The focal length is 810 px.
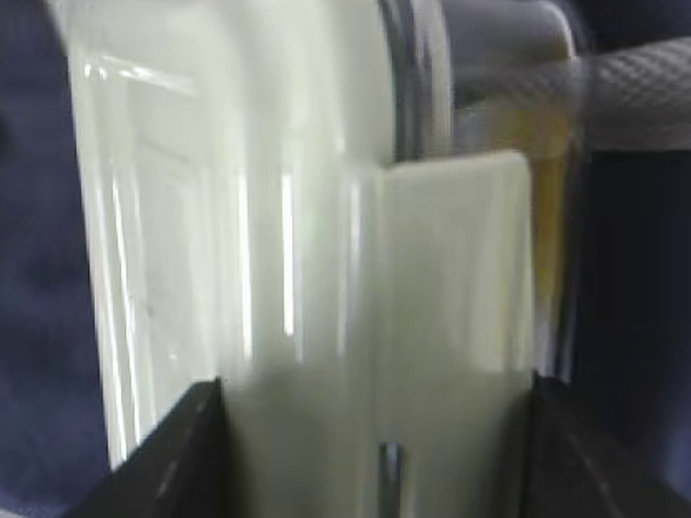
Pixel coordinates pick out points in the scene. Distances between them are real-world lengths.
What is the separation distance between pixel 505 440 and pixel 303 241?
3.7 cm

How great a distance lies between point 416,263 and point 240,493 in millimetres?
43

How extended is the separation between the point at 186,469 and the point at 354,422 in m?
0.019

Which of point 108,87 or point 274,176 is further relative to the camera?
point 108,87

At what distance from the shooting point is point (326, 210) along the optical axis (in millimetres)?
90

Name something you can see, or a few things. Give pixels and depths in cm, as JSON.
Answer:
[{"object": "lunch box", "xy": [329, 311], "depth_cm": 9.2}]

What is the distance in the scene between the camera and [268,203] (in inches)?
3.69

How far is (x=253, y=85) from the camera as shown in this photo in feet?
0.304

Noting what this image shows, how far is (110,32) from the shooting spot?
0.130 m

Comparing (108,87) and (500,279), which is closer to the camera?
(500,279)

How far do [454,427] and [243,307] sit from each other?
0.029 meters

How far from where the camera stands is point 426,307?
3.60 inches

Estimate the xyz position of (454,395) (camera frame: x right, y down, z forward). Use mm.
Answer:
(13, 16, 96)

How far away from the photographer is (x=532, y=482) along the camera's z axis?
0.103 meters

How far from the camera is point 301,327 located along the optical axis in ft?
0.311

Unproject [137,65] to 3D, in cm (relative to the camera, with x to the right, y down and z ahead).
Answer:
(-3.1, -2.8, 12.2)

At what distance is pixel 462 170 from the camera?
89 millimetres
